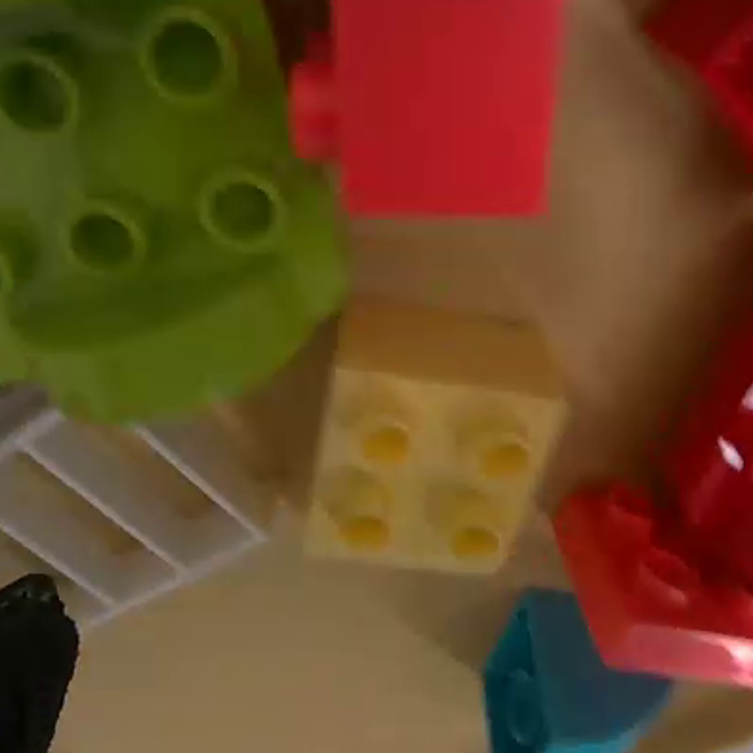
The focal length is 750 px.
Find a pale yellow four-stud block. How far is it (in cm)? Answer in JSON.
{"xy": [437, 435], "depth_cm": 10.4}
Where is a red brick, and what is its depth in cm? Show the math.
Pixel: (445, 56)
Opposite edges: (311, 50), (557, 50)
Span in the image = 557 − 311 = 246 px
Physical span ≈ 2.4 cm
Distance from the camera = focal length × physical span / span in the image = 750 × 2.4 / 246 = 7.3 cm
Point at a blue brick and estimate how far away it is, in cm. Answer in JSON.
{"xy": [555, 715], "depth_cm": 13.3}
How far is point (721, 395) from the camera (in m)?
0.113
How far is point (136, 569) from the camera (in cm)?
13.6
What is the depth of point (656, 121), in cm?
10.0
